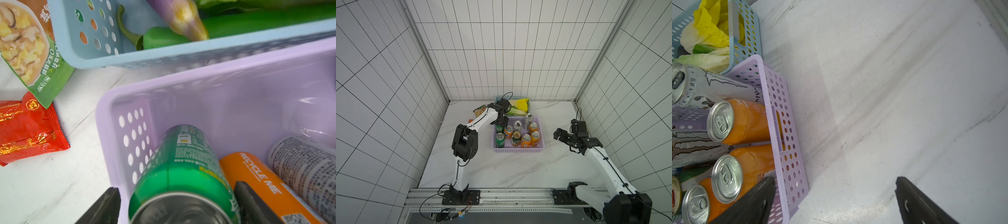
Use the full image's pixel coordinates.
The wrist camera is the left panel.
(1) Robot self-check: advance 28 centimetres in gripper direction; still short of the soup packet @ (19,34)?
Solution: Nope
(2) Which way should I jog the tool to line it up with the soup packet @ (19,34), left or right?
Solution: left
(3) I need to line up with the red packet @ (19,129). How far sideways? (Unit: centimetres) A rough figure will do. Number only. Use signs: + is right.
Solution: -18
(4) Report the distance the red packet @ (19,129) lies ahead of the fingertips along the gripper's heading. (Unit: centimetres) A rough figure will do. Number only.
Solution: 8
